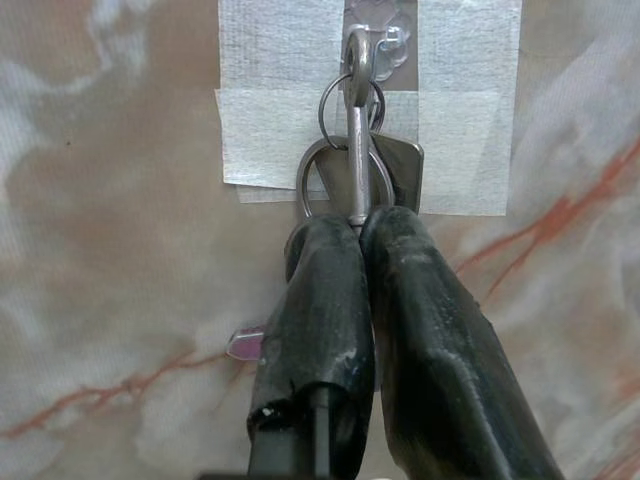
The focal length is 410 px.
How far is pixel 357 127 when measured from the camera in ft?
0.348

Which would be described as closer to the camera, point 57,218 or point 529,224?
point 57,218

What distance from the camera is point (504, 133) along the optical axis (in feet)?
0.422

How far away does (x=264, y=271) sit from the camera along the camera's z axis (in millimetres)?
130

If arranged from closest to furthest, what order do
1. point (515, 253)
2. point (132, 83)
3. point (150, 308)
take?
point (132, 83) < point (150, 308) < point (515, 253)

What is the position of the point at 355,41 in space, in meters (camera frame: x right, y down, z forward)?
(0.011, -0.051, 0.105)

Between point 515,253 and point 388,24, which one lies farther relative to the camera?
point 515,253

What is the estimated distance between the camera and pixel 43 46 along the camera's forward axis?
0.097 metres

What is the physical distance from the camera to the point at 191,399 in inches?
5.60

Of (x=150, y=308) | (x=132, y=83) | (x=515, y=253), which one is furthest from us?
(x=515, y=253)

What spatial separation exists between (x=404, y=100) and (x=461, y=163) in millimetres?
29

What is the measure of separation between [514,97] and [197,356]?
0.134 m

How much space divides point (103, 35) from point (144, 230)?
0.051 metres

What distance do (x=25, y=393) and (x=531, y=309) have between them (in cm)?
18.4

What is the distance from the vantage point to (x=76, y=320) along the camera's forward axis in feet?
0.401

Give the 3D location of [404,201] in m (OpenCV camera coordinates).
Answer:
(0.028, -0.010, 0.120)

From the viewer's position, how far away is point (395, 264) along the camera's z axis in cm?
7.0

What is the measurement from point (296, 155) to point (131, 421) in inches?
4.26

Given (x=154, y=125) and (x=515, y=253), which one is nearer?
(x=154, y=125)

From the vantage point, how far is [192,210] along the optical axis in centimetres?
11.8

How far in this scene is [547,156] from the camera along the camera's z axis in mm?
136

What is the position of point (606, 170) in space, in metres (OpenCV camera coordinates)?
(0.108, -0.024, 0.144)

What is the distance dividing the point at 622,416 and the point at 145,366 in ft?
0.770
